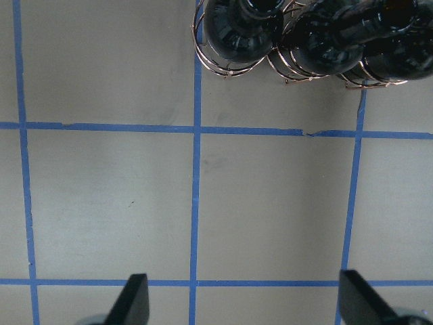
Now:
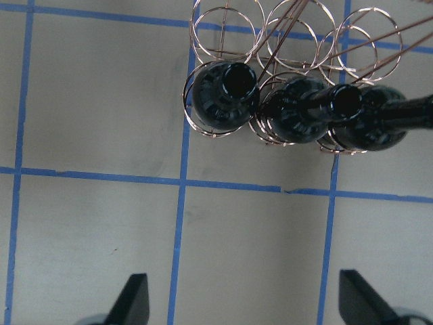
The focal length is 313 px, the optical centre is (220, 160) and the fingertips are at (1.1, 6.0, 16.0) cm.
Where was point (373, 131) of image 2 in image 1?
[416, 55]
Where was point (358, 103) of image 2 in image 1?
[412, 10]
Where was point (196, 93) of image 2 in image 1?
[209, 22]
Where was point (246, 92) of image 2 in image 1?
[276, 1]
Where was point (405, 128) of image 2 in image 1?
out of view
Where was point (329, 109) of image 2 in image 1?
[375, 21]
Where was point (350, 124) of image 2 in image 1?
[389, 49]
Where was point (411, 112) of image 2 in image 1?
out of view
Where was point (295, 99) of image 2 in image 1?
[325, 21]
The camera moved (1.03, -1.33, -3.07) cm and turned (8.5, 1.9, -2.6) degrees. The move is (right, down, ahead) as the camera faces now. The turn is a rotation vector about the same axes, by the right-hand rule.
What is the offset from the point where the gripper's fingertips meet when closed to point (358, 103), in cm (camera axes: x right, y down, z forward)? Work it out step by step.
In image 1: (412, 10)
Lens distortion: small
Without the rotation = (412, 10) rotated by (-8.5, -1.9, 2.6) degrees = (393, 74)
Shift in x = 393 − 358 = 35 px
Pixels from centre = 393 − 220 = 173 px
Depth = (focal length × move right − pixels from centre × move ahead) ÷ shift = (313 × 1.03 − 173 × (-3.07)) ÷ 35 = (322.39 − (-531.11)) ÷ 35 = 853.5 ÷ 35 = 24.4 cm
Right of the camera = (x − centre x) × depth ÷ focal length = (358 − 220) × 24.4 ÷ 313 = 10.8 cm
Down from the camera = (y − centre y) × depth ÷ focal length = (103 − 160) × 24.4 ÷ 313 = -4.4 cm
Offset = (right, down, depth) − fingertips = (10.8, -4.4, 24.4) − (1.1, 6.0, 16.0) = (9.7, -10.4, 8.4) cm
Between the fingers? no
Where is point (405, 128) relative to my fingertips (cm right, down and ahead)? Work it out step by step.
In image 1: out of view, so can't triangulate
Depth by eye ≈ 27.9 cm
Right of the camera = (x − centre x) × depth ÷ focal length = (405 − 220) × 27.9 ÷ 313 = 16.5 cm
Down from the camera = (y − centre y) × depth ÷ focal length = (128 − 160) × 27.9 ÷ 313 = -2.9 cm
Offset = (right, down, depth) − fingertips = (16.5, -2.9, 27.9) − (1.1, 6.0, 16.0) = (15.4, -8.9, 11.9) cm
Between the fingers? no
